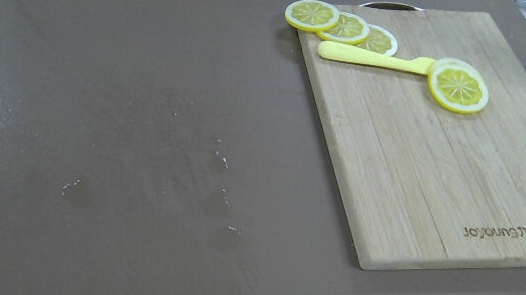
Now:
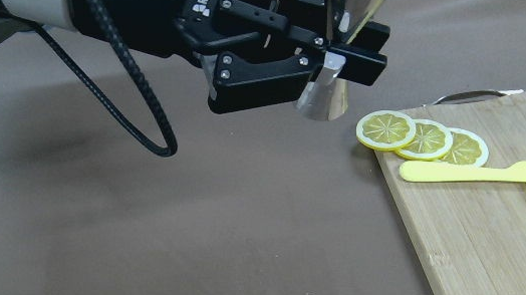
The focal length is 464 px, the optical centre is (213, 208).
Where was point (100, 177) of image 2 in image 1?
[23, 11]
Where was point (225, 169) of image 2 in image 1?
[154, 26]
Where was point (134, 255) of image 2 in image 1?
[48, 82]
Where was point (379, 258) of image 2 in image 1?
[287, 118]
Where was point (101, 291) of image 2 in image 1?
[8, 107]
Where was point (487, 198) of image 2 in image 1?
[389, 82]
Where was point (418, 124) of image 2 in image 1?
[341, 15]
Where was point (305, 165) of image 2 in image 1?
[233, 36]
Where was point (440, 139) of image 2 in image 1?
[358, 29]
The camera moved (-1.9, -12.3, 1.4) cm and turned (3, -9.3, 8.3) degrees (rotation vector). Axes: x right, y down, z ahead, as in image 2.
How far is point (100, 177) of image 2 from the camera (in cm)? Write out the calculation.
Same point in image 1: (23, 11)
Lens distortion: small
With the camera's turn undone = (23, 11) rotated by (-3, 9.3, -8.3) degrees = (86, 71)
Shift in y = 71 − 177 = -106 px
Pixels from centre = 71 − 208 = -137 px
Depth = (focal length × move down − pixels from centre × move ahead) / shift = (464 × (-12.3) − (-137) × 1.4) / (-106) = (-5707.2 − (-191.8)) / (-106) = -5515.4 / (-106) = 52.0 cm
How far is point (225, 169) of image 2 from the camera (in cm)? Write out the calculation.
Same point in image 1: (154, 26)
Lens distortion: small
With the camera's turn undone = (154, 26) rotated by (-3, 9.3, -8.3) degrees = (207, 60)
Shift in y = 60 − 169 = -109 px
Pixels from centre = 60 − 208 = -148 px
Depth = (focal length × move down − pixels from centre × move ahead) / shift = (464 × (-12.3) − (-148) × 1.4) / (-109) = (-5707.2 − (-207.2)) / (-109) = -5500 / (-109) = 50.5 cm
